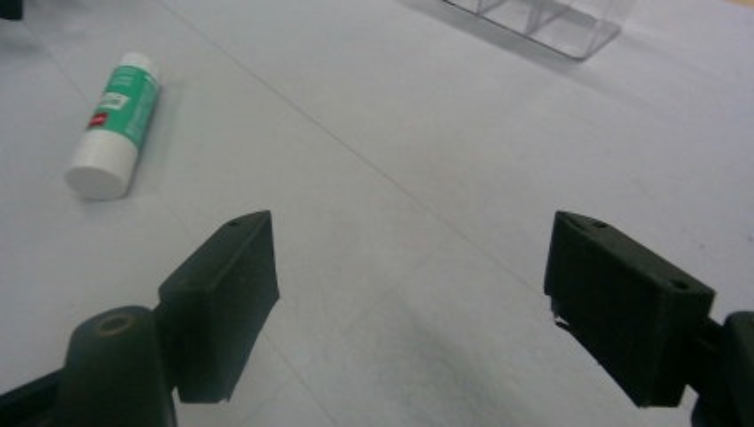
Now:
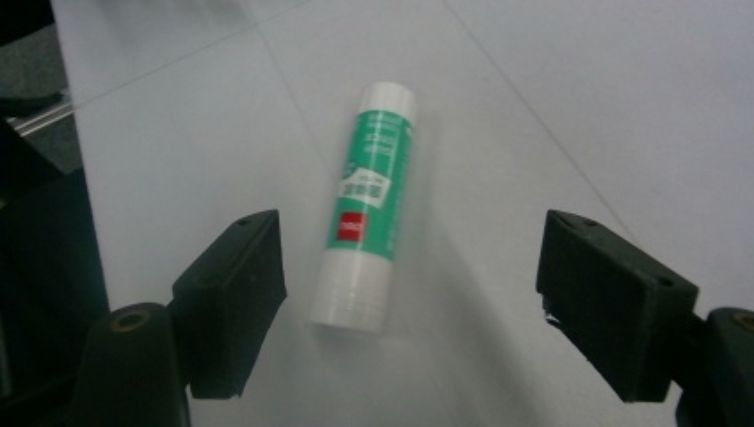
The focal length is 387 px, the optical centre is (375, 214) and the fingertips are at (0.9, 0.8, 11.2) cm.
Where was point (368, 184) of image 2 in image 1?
[111, 99]
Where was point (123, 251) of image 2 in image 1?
out of view
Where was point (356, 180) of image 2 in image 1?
[103, 99]
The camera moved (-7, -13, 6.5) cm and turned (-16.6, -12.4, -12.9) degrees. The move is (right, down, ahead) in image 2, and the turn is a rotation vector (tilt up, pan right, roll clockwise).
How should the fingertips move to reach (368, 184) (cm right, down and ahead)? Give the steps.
Match in image 1: (111, 99)
Lens distortion: small
Without the rotation = (111, 99) rotated by (16.6, 12.4, 12.9) degrees = (234, -68)
Shift in y = -68 - 184 = -252 px
Pixels from centre = -68 - 214 = -282 px
Depth = (focal length * move down - pixels from centre * move ahead) / shift = (387 * (-13) - (-282) * 6.5) / (-252) = (-5031 - (-1833)) / (-252) = -3198 / (-252) = 12.7 cm
Right of the camera = (x - centre x) * depth / focal length = (368 - 375) * 12.7 / 387 = -0.2 cm
Down from the camera = (y - centre y) * depth / focal length = (184 - 214) * 12.7 / 387 = -1.0 cm
From the fingertips = (right, down, depth) - fingertips = (-0.2, -1.0, 12.7) - (0.9, 0.8, 11.2) = (-1.1, -1.8, 1.5) cm
Would closing now pinch that exact spot? no
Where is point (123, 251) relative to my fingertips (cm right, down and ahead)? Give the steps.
Match in image 1: out of view, so can't triangulate
Estimated depth: about 17.0 cm
Right of the camera = (x - centre x) * depth / focal length = (123 - 375) * 17.0 / 387 = -11.1 cm
Down from the camera = (y - centre y) * depth / focal length = (251 - 214) * 17.0 / 387 = 1.6 cm
From the fingertips = (right, down, depth) - fingertips = (-11.1, 1.6, 17.0) - (0.9, 0.8, 11.2) = (-12.0, 0.8, 5.8) cm
Would closing now pinch that exact spot? no
